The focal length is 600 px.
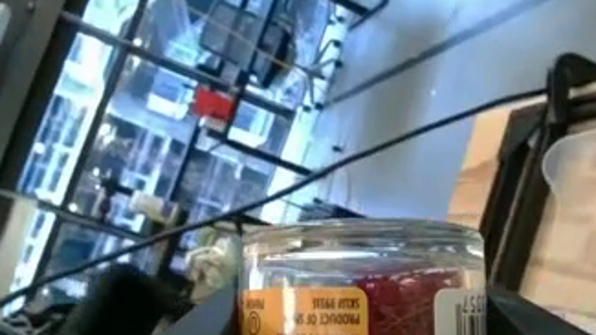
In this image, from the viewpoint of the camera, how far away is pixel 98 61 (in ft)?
13.453

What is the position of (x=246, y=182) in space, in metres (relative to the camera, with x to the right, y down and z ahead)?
(-0.347, 0.105, 4.091)

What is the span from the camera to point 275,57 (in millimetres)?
4433

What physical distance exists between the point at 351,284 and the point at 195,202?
398.0 cm

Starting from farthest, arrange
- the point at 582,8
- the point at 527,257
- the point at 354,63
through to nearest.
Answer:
the point at 354,63 → the point at 582,8 → the point at 527,257

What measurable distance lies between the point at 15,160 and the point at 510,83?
3190 millimetres

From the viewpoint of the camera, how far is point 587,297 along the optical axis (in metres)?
0.487

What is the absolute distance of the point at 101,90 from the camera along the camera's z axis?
4.066m

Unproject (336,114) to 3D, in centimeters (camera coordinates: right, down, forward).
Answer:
(28.5, -38.4, 443.6)

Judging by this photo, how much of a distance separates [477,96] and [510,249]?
2.172 m

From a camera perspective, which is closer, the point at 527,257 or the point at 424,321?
the point at 424,321

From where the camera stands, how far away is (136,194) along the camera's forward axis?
378.9 cm

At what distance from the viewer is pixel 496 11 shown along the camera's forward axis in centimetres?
280.1

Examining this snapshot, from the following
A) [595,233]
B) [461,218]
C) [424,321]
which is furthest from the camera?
[461,218]

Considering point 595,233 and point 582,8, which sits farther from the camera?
point 582,8

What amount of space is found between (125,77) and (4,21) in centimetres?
85.0

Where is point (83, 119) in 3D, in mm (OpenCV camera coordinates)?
(-1416, -309, 4017)

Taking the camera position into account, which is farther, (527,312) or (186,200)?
(186,200)

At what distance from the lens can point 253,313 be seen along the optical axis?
87mm

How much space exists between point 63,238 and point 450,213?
11.612 ft

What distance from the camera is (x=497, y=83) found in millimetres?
2517

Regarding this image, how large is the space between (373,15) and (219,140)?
1561 millimetres

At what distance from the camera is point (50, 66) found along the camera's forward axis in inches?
161.67
